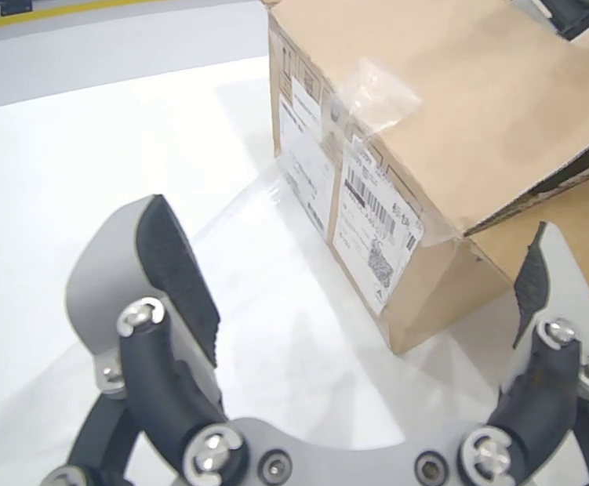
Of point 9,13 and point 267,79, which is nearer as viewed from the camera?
point 267,79

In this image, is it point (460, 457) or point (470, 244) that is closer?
point (460, 457)

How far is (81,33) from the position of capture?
65.52 inches

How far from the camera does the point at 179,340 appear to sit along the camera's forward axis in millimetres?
89

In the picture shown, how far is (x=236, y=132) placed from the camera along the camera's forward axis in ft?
1.422

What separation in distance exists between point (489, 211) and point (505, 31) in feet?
0.419

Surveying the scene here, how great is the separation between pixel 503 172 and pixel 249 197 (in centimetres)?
25.8

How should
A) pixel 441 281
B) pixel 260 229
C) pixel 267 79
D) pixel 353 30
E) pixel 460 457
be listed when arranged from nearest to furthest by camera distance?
pixel 460 457, pixel 441 281, pixel 353 30, pixel 260 229, pixel 267 79

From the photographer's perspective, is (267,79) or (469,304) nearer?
(469,304)

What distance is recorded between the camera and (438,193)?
17.3 cm

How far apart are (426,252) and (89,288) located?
156mm

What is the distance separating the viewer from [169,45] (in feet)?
5.355

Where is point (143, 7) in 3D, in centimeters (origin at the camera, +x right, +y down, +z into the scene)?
(-74.5, -115.1, 181.9)

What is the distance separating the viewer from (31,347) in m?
0.301

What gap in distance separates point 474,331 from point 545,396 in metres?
0.259

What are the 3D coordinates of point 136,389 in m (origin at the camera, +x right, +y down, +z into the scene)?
(-0.030, 0.028, 0.079)

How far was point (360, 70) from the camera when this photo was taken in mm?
223

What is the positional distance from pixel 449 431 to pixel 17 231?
1.312 feet

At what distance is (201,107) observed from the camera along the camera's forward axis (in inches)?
18.07

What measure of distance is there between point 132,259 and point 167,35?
1.915m

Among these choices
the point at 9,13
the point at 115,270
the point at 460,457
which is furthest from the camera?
the point at 9,13

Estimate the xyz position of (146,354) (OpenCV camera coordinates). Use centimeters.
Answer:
(-3.0, 2.2, 8.2)

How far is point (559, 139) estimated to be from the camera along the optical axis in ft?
0.547
